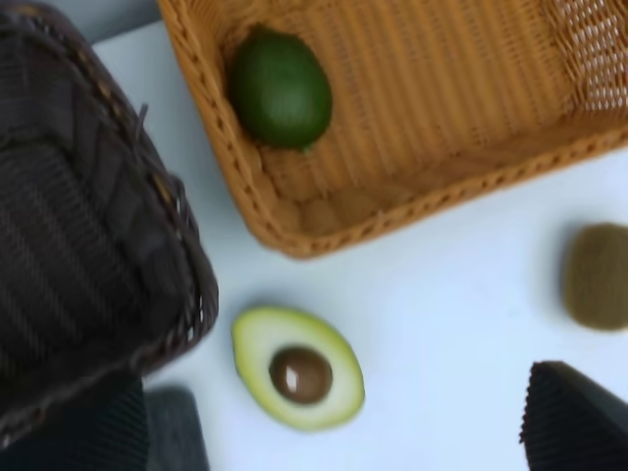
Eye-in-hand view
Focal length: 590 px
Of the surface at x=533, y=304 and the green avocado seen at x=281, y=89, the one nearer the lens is the green avocado seen at x=281, y=89.
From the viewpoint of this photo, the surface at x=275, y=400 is 354 millimeters away.
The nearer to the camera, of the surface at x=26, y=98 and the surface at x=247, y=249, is the surface at x=26, y=98.
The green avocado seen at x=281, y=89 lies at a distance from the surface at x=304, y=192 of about 75 millimeters.
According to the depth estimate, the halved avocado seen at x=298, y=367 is 354 millimeters from the camera.
